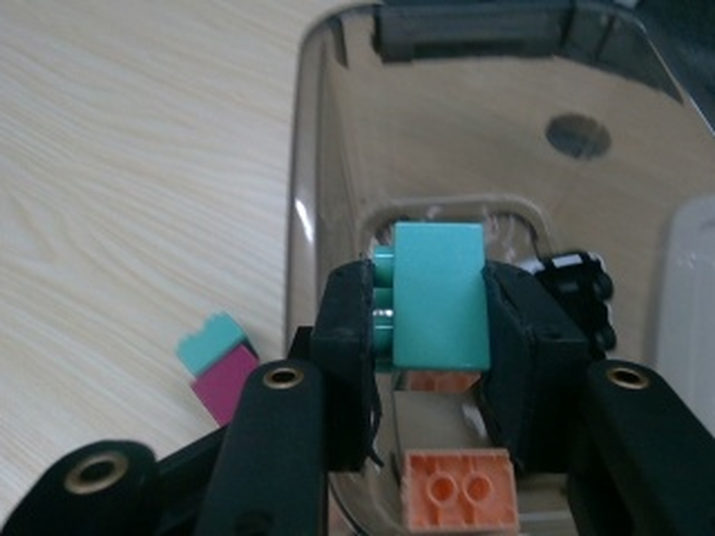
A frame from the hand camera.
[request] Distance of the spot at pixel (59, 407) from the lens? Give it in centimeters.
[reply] 26.7cm.
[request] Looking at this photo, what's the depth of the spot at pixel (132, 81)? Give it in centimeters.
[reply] The camera is 41.0cm from the spot at pixel (132, 81).
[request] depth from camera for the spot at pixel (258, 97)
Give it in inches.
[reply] Maybe 15.4in.
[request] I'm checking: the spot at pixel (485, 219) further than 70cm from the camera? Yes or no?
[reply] no
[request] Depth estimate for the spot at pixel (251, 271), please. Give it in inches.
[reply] Close to 12.0in.
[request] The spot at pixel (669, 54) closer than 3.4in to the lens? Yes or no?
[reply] no
